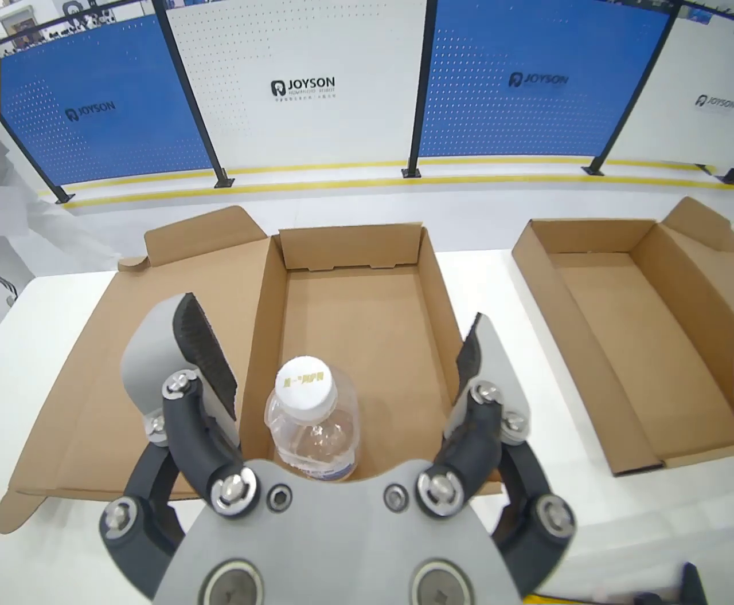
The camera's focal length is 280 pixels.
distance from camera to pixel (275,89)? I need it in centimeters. 171.7 centimeters from the camera.
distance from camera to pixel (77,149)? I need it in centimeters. 196.5 centimeters from the camera.
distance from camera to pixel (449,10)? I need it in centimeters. 138.9 centimeters from the camera.
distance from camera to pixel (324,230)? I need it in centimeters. 38.6 centimeters from the camera.
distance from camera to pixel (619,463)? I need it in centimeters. 24.7 centimeters from the camera.
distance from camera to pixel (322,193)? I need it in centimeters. 206.9 centimeters from the camera.
